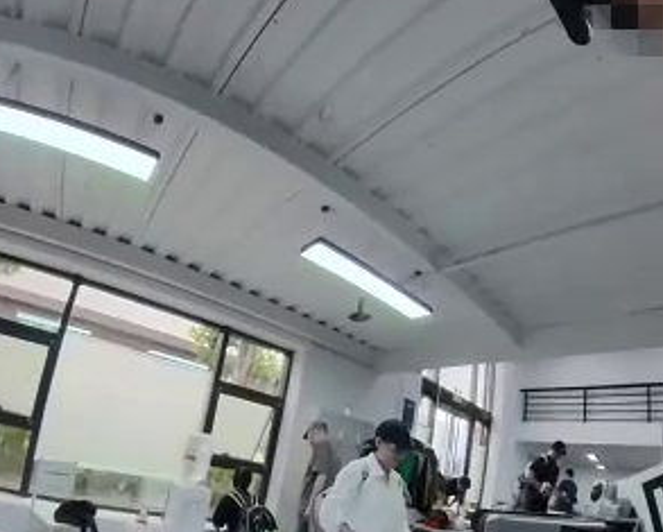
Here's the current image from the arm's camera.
How far away from the viewer does the point at x=186, y=469 sit?
A. 1.33 m
B. 0.43 m
C. 2.33 m
D. 0.76 m
C
How far into the scene is the point at x=127, y=358, counting from the camera?
A. 0.71 m
B. 2.83 m
C. 1.42 m
D. 5.66 m
B
Okay, the point at x=449, y=121 versus the point at x=96, y=503: which one's closer to the camera?
A. the point at x=96, y=503
B. the point at x=449, y=121
B
How far back from the lens is the point at x=539, y=370?
A. 3.95 m
B. 2.34 m
C. 6.65 m
C
Guess how far the point at x=112, y=438 is from the lens.
A. 3.95 m
B. 2.43 m
B
